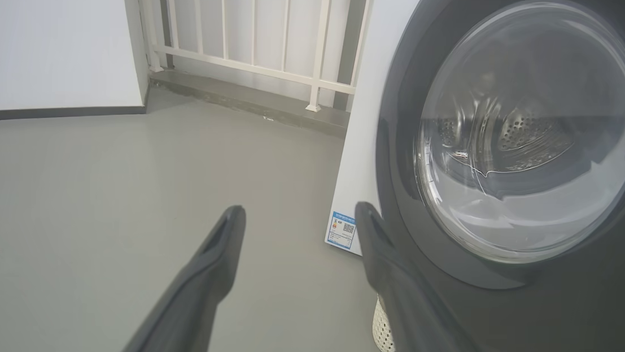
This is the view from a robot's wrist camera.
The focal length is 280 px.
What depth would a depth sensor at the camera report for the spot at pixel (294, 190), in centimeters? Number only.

100.5

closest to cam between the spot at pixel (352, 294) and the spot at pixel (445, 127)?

spot at pixel (445, 127)

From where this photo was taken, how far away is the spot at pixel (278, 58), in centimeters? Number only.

143.6

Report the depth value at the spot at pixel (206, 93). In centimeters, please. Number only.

158.8

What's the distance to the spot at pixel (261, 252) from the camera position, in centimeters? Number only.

75.0

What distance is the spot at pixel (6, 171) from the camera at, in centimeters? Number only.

89.6

